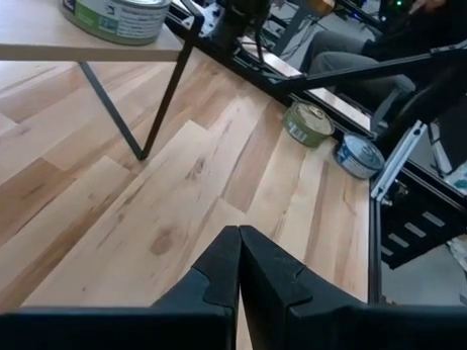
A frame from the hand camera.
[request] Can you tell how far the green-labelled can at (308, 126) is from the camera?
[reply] About 55.2 cm.
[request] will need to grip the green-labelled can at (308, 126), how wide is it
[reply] About 8.2 cm.
